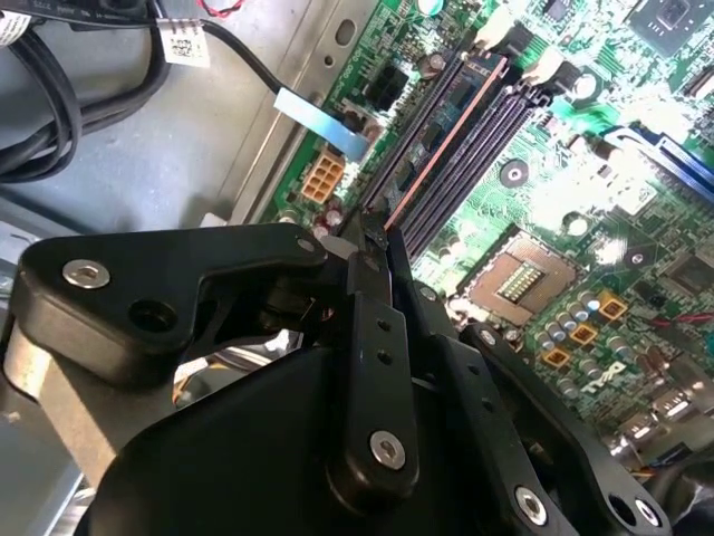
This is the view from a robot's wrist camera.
The estimated depth of the ram at x=446, y=146 from the camera is 17cm.
The estimated depth of pixel x=647, y=166 from the camera is 18cm.
The estimated depth of pixel x=492, y=229 from the camera is 19cm.
The estimated depth of pixel x=466, y=353 from the camera is 10cm.
The estimated depth of pixel x=704, y=233 from the camera is 19cm.
The estimated depth of pixel x=117, y=174 from the camera is 20cm.
A straight line from the ram at x=446, y=146 to pixel x=466, y=353 would be 10cm long.
